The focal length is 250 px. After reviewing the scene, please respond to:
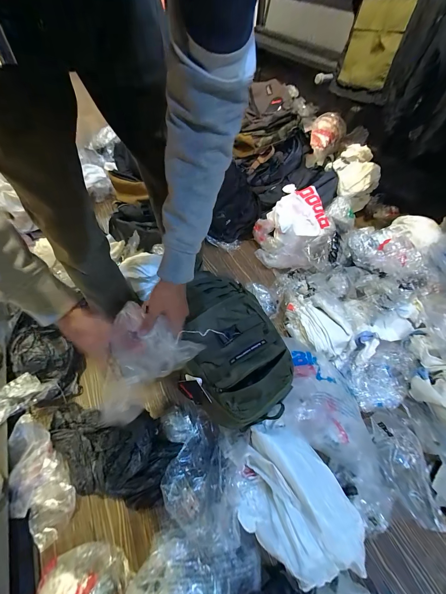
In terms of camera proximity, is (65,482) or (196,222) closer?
(196,222)

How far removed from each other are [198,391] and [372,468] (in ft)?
1.58

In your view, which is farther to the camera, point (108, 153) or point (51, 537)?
point (108, 153)

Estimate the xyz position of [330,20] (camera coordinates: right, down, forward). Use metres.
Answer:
(0.558, -1.431, 1.273)

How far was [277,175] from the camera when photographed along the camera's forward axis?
118.2 centimetres

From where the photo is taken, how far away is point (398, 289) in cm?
71.2

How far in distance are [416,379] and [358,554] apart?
421mm

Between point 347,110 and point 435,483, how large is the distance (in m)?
1.90

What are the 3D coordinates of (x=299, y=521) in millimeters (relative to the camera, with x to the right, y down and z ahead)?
(153, 450, 492)

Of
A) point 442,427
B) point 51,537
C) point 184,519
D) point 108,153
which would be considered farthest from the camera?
point 108,153

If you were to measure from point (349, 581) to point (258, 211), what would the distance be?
1.14 meters

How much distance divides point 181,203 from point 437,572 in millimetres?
942

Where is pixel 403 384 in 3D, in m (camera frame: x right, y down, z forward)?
(0.512, 0.249, 0.698)

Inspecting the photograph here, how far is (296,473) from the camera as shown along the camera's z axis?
52.7 centimetres

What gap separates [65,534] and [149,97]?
0.98 metres

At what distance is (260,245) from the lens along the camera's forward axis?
111.7 cm

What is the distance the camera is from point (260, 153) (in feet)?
3.75

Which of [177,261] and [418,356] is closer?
[177,261]

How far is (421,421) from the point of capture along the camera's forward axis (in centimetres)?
68.0

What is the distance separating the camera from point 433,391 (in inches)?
24.77

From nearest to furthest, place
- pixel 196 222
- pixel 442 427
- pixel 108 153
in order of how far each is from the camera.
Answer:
pixel 196 222 < pixel 442 427 < pixel 108 153

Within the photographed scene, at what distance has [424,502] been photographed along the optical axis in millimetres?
605

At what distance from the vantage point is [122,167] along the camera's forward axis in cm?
131.3
